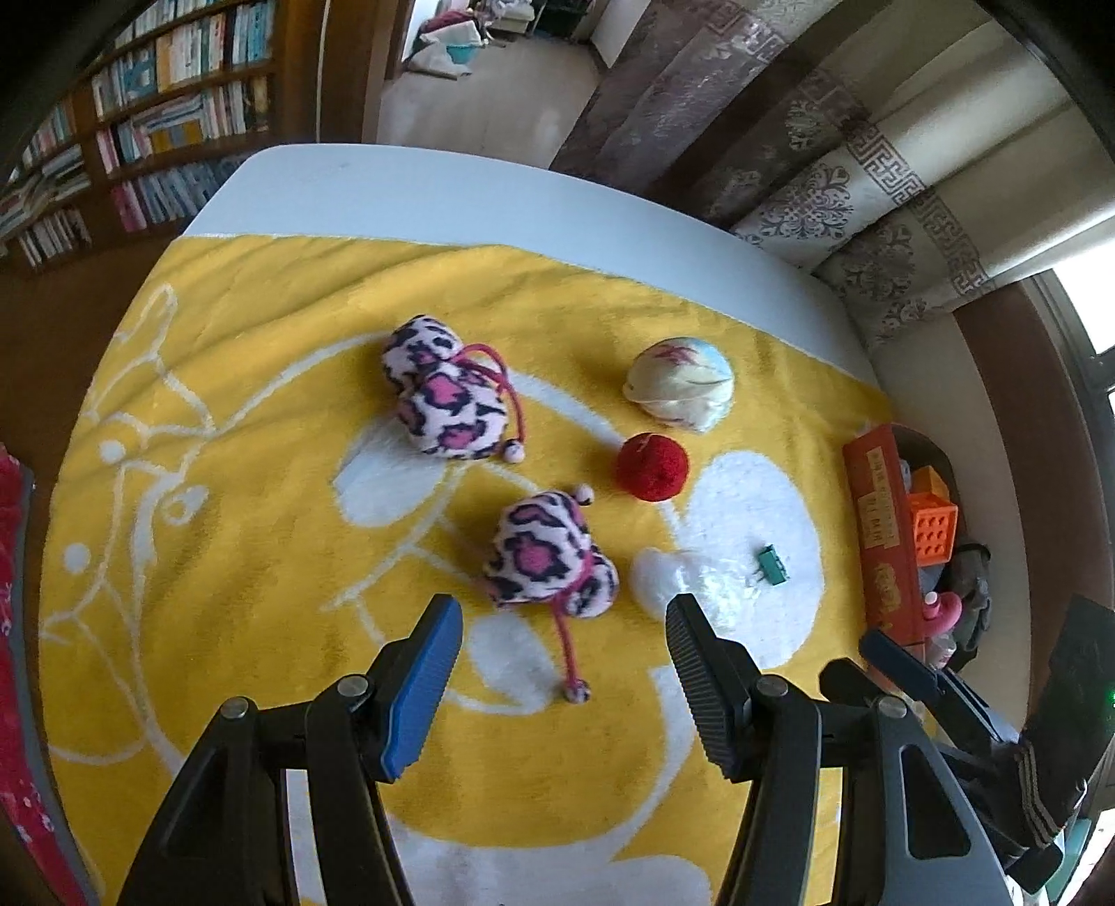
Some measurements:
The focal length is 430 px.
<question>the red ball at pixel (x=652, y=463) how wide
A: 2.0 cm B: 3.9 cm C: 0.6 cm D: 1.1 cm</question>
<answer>B: 3.9 cm</answer>
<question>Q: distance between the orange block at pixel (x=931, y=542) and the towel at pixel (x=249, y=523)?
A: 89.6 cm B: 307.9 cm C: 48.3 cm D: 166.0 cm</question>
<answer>C: 48.3 cm</answer>
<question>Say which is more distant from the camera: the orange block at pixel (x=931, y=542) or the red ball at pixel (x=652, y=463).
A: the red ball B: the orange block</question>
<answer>B: the orange block</answer>
